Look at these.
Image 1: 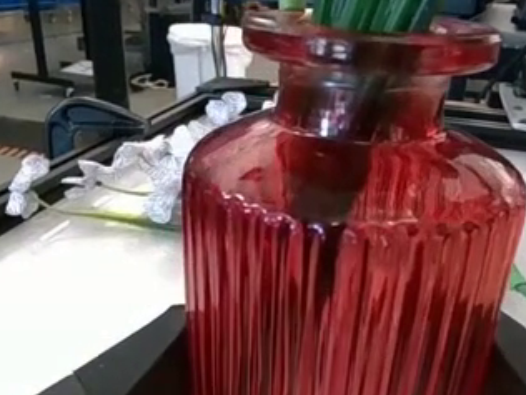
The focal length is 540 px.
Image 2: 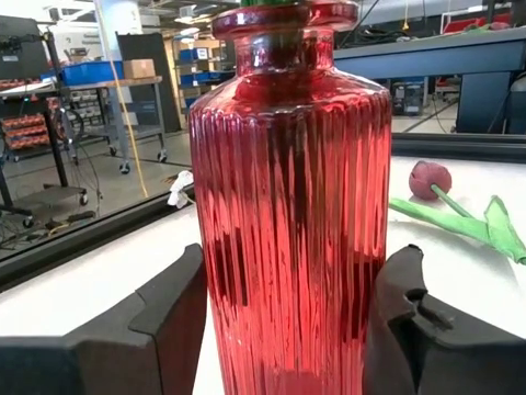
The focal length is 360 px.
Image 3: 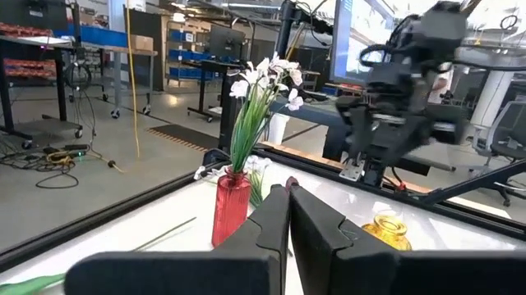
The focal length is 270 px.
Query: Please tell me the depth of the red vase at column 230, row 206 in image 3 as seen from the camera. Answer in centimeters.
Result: 39.2
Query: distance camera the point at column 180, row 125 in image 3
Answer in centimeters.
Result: 382.1
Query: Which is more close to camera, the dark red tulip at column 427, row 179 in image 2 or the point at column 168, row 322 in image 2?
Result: point at column 168, row 322 in image 2
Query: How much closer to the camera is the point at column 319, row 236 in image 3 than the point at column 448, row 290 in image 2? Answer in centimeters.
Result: 12.8
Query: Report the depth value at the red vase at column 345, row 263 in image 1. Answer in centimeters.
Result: 6.8
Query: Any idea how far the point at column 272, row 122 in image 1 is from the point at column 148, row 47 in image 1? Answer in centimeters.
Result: 413.5
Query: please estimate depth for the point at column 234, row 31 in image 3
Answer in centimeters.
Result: 401.3
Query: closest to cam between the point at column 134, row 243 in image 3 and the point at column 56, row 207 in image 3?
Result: point at column 134, row 243 in image 3
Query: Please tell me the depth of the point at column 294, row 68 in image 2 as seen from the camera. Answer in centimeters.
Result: 7.9
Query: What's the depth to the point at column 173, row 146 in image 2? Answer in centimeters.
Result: 455.0
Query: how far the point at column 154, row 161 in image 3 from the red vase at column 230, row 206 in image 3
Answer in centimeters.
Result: 245.9
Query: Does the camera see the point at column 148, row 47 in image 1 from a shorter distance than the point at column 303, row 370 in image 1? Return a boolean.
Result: False
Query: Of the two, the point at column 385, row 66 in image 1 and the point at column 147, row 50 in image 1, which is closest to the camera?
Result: point at column 385, row 66 in image 1
